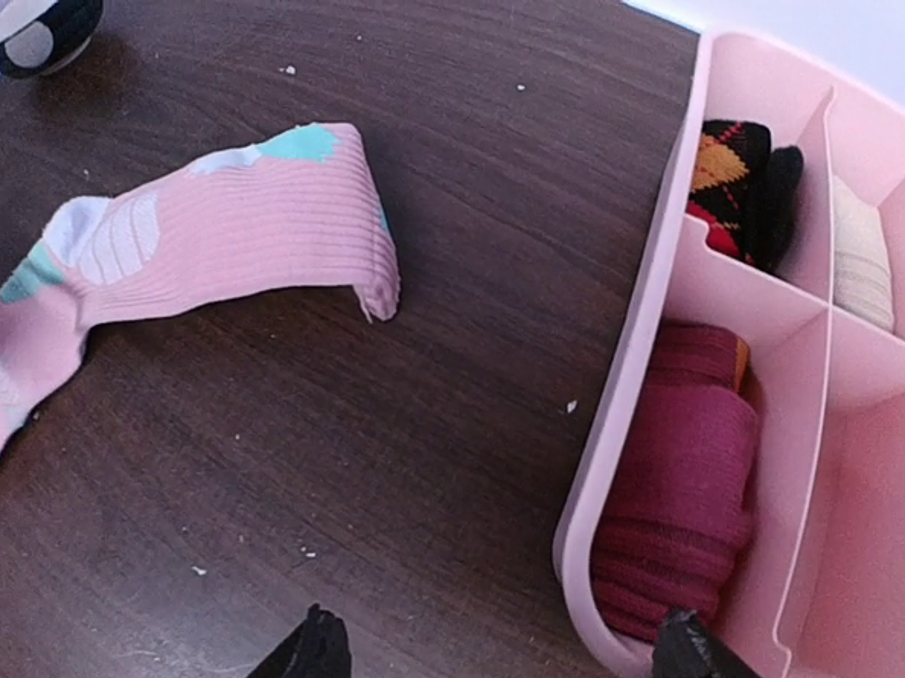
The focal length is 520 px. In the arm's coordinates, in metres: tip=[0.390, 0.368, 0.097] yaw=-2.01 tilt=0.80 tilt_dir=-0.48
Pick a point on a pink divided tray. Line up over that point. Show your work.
Pink divided tray: at (846, 602)
Where the gripper would land: (489, 606)
Error right in the image ≈ 0.132 m
Error up in the image ≈ -0.013 m
Image right, in the arm's axes = (cos(yaw), sin(yaw)) = (cos(-2.01), sin(-2.01)) = (-0.425, -0.905)
Image up, in the arm's axes = (-sin(yaw), cos(yaw)) = (0.905, -0.425)
Move = error right × image right + error up × image up = 0.132 × (-0.425, -0.905) + (-0.013) × (0.905, -0.425) = (-0.068, -0.114) m
Target = tip + move = (0.390, 0.368) + (-0.068, -0.114) = (0.322, 0.254) m
Length of the move = √((-0.068)² + (-0.114)²) = 0.133 m
Lined up before the move (within 0.02 m)? 0.133 ≥ 0.02, so no
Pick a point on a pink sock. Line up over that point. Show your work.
Pink sock: at (281, 212)
Where the gripper would land: (489, 606)
Error right in the image ≈ -0.080 m
Error up in the image ≈ 0.139 m
Image right, in the arm's axes = (cos(yaw), sin(yaw)) = (cos(-2.01), sin(-2.01)) = (-0.425, -0.905)
Image up, in the arm's axes = (-sin(yaw), cos(yaw)) = (0.905, -0.425)
Move = error right × image right + error up × image up = -0.080 × (-0.425, -0.905) + 0.139 × (0.905, -0.425) = (0.160, 0.013) m
Target = tip + move = (0.390, 0.368) + (0.160, 0.013) = (0.550, 0.381) m
Length of the move = √(0.160² + 0.013²) = 0.161 m
Lined up before the move (within 0.02 m)? 0.161 ≥ 0.02, so no
